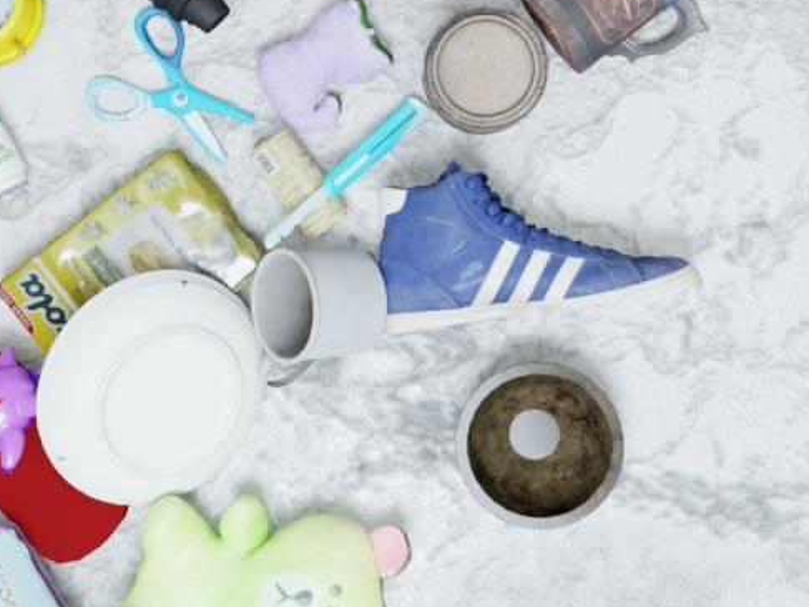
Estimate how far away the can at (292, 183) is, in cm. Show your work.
Opposite edges: (266, 138), (328, 228)
True size across the view ≈ 8.3 cm
Size in pixels = √((328 - 266)² + (228 - 138)²) = 109 px
Focal length ≈ 1520 px
Distance = focal length · true size / size in pixels = 1520 · 8.3 / 109 = 115.7 cm
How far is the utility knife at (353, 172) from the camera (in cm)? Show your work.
Opposite edges: (268, 249), (422, 101)
True size across the view ≈ 15.9 cm
Size in pixels = √((422 - 268)² + (249 - 101)²) = 214 px
Distance = focal length · true size / size in pixels = 1520 · 15.9 / 214 = 112.9 cm
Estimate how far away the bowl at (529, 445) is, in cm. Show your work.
Opposite edges: (455, 442), (623, 442)
True size across the view ≈ 12.5 cm
Size in pixels = 623 - 455 = 168 px
Distance = focal length · true size / size in pixels = 1520 · 12.5 / 168 = 113.1 cm
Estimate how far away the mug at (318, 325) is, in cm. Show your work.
Opposite edges: (250, 316), (388, 316)
True size across the view ≈ 10.2 cm
Size in pixels = 388 - 250 = 138 px
Distance = focal length · true size / size in pixels = 1520 · 10.2 / 138 = 112.3 cm
